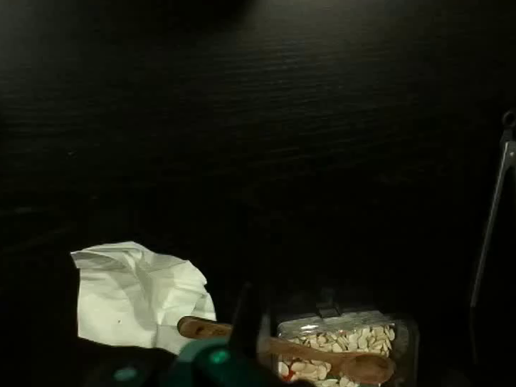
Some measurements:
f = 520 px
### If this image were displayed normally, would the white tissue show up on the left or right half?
left

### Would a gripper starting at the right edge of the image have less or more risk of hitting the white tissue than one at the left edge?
less

